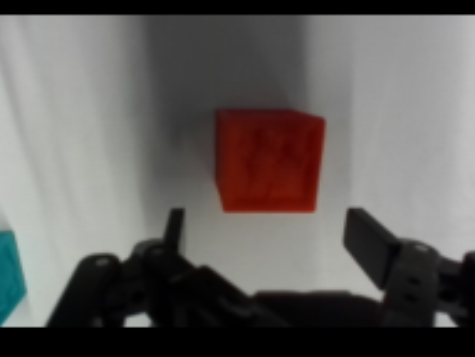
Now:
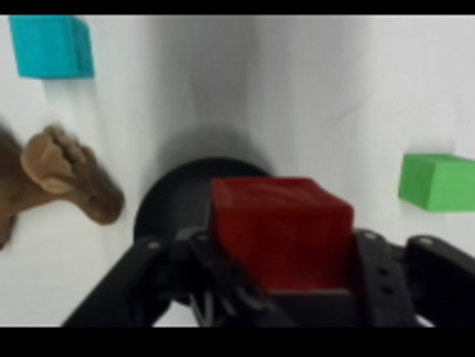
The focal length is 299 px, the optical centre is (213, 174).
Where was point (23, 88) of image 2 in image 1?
out of view
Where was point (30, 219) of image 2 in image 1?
out of view
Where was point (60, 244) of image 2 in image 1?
out of view
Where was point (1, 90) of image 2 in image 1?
out of view
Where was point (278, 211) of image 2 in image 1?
moved
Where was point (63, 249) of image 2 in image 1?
out of view
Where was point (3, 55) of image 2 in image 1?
out of view
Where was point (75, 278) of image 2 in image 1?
out of view
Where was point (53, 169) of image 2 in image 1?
out of view
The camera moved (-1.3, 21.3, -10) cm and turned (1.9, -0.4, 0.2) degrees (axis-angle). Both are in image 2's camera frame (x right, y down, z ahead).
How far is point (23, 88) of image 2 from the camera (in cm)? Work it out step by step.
Match in image 1: out of view, so can't triangulate
Depth by eye ≈ 33.7 cm
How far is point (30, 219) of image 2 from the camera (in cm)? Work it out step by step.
Match in image 1: out of view, so can't triangulate
Depth by eye ≈ 37.1 cm
